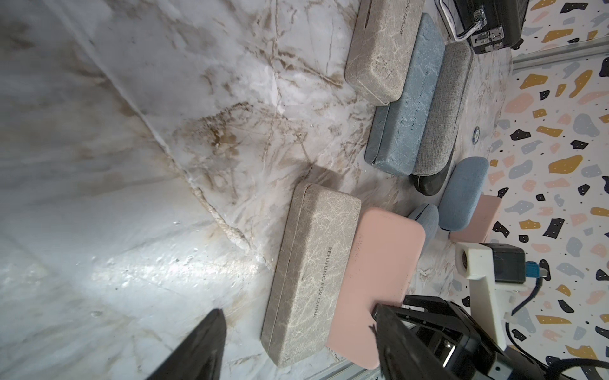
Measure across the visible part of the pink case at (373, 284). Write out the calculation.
Actual size: about 15.8 cm
Edges: (348, 359), (397, 215)
Size in pixels = sqrt((397 - 348)^2 + (359 - 215)^2) = 152 px
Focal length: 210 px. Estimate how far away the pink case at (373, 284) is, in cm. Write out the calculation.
Distance = focal length * actual size / size in pixels = 210 * 15.8 / 152 = 21.8 cm
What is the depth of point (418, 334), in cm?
23.3
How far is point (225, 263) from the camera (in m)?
0.175
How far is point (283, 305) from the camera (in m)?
0.192
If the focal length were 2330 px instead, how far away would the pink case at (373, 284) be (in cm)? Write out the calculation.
Distance = focal length * actual size / size in pixels = 2330 * 15.8 / 152 = 242.2 cm
